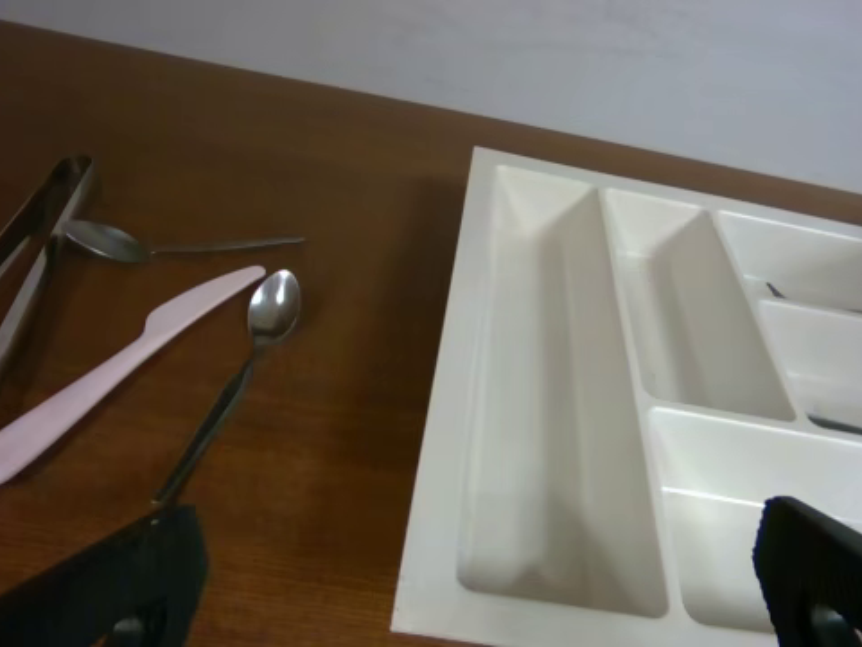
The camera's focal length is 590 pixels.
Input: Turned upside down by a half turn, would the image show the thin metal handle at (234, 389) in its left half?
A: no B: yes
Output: A
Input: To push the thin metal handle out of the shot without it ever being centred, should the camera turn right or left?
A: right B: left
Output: A
